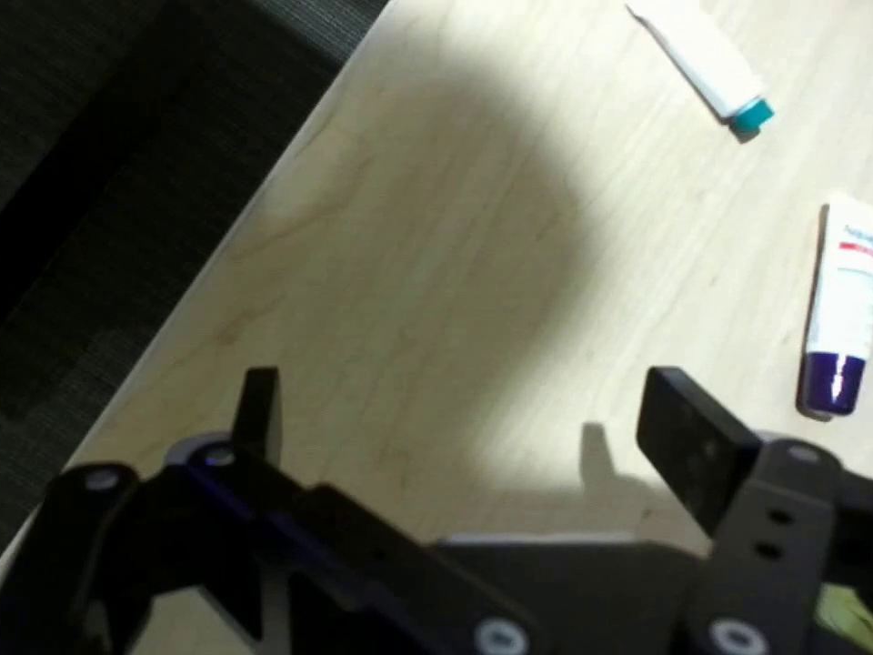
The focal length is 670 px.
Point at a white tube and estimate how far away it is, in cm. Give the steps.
Location: (705, 55)
Edges: (684, 73), (726, 38)
Span in pixels = √((726 − 684)² + (73 − 38)²) = 55 px
Actual span ≈ 2.0 cm
Depth = focal length × actual span ÷ span in pixels = 670 × 2.0 ÷ 55 = 24.4 cm
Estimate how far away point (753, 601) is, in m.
0.075
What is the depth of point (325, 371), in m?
0.235
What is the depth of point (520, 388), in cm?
24.4
